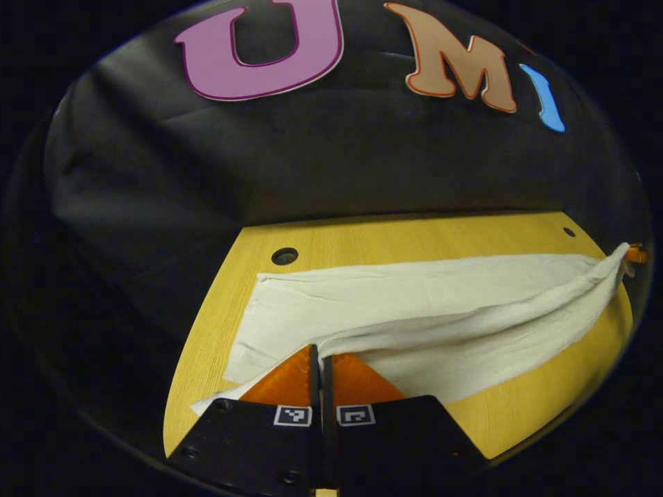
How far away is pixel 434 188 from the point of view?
337 mm

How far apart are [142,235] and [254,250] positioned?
21.8 centimetres

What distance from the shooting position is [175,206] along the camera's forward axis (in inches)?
11.91

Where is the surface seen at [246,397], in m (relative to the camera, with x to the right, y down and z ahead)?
(-0.037, 0.076, 0.073)

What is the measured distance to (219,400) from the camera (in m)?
0.06

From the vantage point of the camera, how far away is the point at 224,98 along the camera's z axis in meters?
0.22

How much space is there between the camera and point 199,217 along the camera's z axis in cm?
33.4

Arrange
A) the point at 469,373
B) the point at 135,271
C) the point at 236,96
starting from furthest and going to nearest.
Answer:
1. the point at 135,271
2. the point at 236,96
3. the point at 469,373

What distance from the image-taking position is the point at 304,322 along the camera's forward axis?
8.69 inches

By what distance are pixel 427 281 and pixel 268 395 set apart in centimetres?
22.8

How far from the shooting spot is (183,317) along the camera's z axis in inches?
15.14

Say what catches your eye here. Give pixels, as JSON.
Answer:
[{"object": "yellow wooden table", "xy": [363, 241]}]

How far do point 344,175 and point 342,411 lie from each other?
334 millimetres

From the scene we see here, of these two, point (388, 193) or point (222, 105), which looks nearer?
point (222, 105)

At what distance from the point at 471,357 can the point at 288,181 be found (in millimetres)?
356

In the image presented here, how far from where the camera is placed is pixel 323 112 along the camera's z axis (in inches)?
9.99

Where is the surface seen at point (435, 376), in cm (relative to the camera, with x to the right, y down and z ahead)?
(8.8, 11.9, 13.9)

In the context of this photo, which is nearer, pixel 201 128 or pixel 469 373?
pixel 469 373
